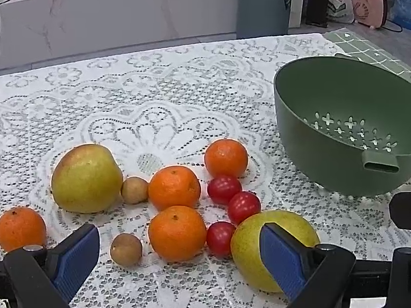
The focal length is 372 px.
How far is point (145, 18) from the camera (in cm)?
163.9
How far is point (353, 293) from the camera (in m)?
0.09
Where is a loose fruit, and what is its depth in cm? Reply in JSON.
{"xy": [175, 188], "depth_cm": 32.3}
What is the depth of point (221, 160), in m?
0.36
